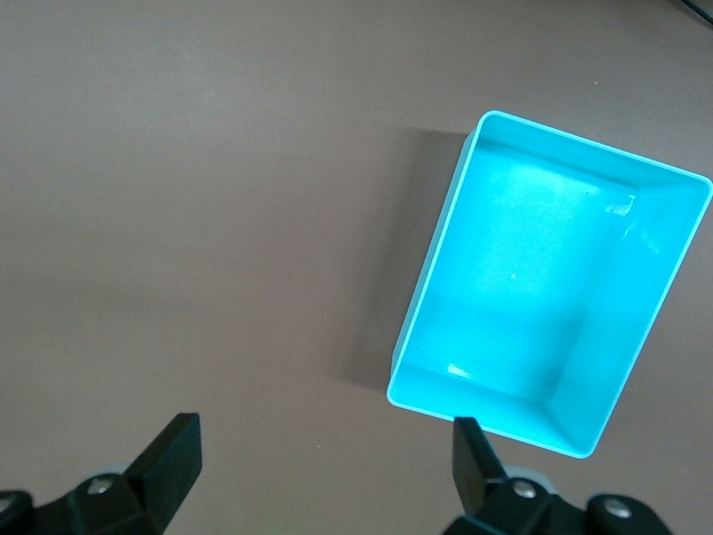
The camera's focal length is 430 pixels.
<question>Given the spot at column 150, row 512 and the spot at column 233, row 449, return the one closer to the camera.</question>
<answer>the spot at column 150, row 512</answer>
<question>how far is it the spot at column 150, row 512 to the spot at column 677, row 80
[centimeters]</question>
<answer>about 63.1 centimeters</answer>
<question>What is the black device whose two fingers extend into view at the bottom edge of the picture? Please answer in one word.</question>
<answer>Gripper</answer>
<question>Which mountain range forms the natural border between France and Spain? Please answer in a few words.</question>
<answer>The Pyrenees</answer>
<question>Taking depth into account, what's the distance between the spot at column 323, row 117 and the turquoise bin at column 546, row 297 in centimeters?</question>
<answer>about 35.2 centimeters</answer>
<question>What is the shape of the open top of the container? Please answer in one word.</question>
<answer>Rectangular</answer>
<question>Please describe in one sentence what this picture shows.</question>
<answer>An empty, bright blue plastic container rests on a plain greyish-brown surface, with the black fingers of a gripper visible at the bottom edge.</answer>
